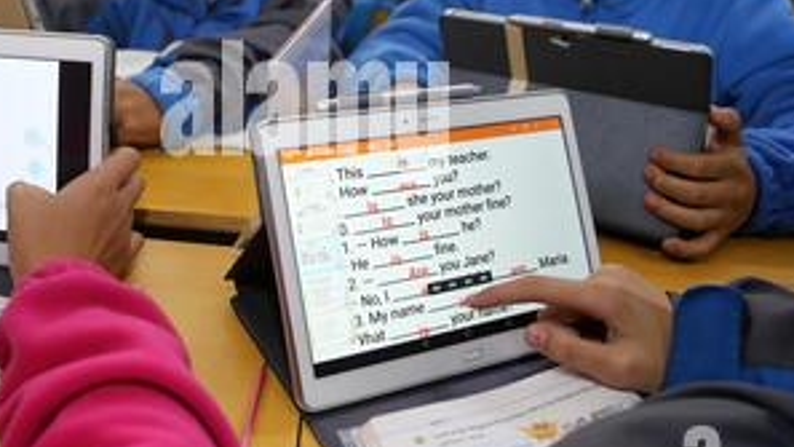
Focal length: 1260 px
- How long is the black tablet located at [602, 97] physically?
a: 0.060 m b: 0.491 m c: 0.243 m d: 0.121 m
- c: 0.243 m
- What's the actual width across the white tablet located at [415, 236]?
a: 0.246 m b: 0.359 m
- a: 0.246 m
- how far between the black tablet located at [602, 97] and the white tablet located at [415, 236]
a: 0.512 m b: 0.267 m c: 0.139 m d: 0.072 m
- b: 0.267 m
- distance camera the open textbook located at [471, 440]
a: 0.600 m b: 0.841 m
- b: 0.841 m
